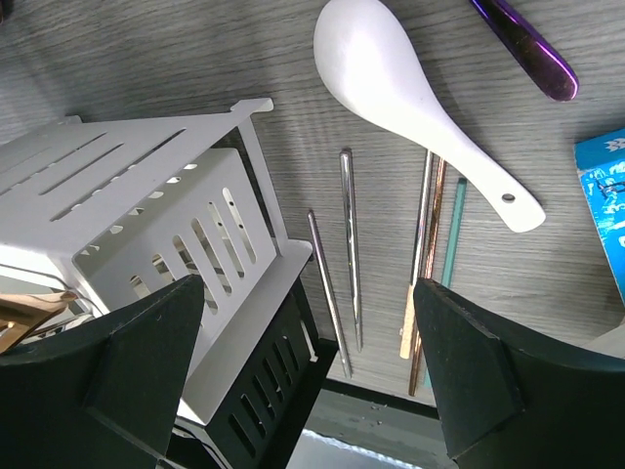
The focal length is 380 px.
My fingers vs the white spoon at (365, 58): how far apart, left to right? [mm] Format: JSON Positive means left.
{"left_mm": -23}

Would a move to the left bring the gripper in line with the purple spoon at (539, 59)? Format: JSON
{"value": false}

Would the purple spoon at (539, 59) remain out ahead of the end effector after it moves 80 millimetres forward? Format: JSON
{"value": false}

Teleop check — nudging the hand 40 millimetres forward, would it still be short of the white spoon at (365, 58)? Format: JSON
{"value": true}

